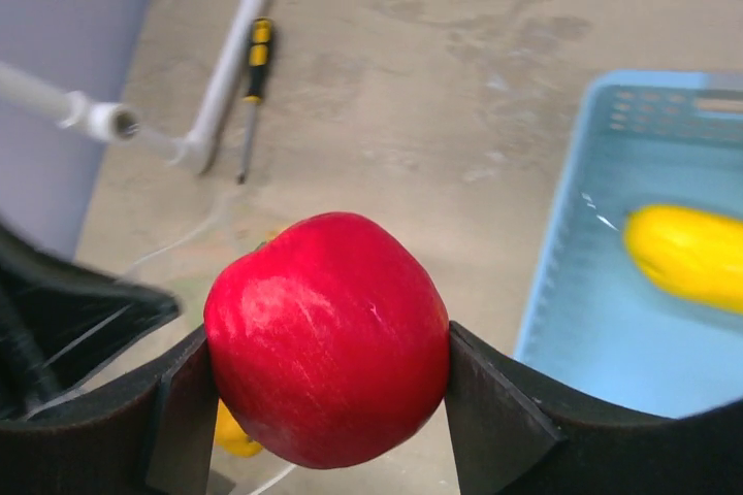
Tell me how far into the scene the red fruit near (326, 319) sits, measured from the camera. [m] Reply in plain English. From the viewpoint of this photo, the red fruit near (326, 319) is 0.108 m away.
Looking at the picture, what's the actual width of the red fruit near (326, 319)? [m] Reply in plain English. The red fruit near (326, 319) has a width of 0.065 m.
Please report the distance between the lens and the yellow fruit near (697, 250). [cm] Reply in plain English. Relative to the camera, the yellow fruit near (697, 250) sits at a depth of 29.1 cm.
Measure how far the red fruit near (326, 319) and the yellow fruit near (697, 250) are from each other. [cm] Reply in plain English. From the red fruit near (326, 319) to the yellow fruit near (697, 250) it is 30.0 cm.
